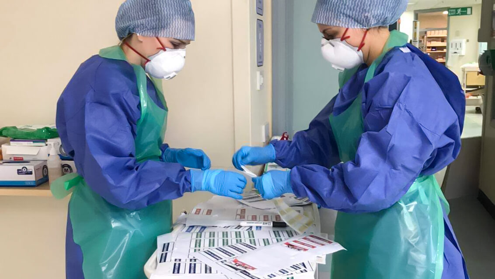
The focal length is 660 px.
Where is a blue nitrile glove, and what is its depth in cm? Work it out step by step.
Pixel: (218, 182)
Opposite edges: (191, 178), (245, 186)
Span in the image = √((245 − 191)² + (186 − 178)²) = 55 px
Real span ≈ 15.0 cm
Depth = focal length × real span ÷ span in the image = 660 × 15.0 ÷ 55 = 180.0 cm
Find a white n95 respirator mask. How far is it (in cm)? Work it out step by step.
Pixel: (342, 52)
Opposite edges: (321, 49), (362, 55)
Span in the image = √((362 − 321)² + (55 − 49)²) = 41 px
Real span ≈ 11.7 cm
Depth = focal length × real span ÷ span in the image = 660 × 11.7 ÷ 41 = 188.3 cm
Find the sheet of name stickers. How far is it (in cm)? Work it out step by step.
Pixel: (230, 213)
Opposite edges: (187, 215), (302, 213)
Span in the image = √((302 − 187)² + (215 − 213)²) = 115 px
Real span ≈ 34.1 cm
Depth = focal length × real span ÷ span in the image = 660 × 34.1 ÷ 115 = 195.7 cm
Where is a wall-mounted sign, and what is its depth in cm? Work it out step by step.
Pixel: (259, 42)
Opposite edges: (259, 19), (259, 66)
Span in the image = 66 − 19 = 47 px
Real span ≈ 17.4 cm
Depth = focal length × real span ÷ span in the image = 660 × 17.4 ÷ 47 = 244.3 cm
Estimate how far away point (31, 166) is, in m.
2.29
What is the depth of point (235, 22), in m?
2.23
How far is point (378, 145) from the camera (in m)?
1.66
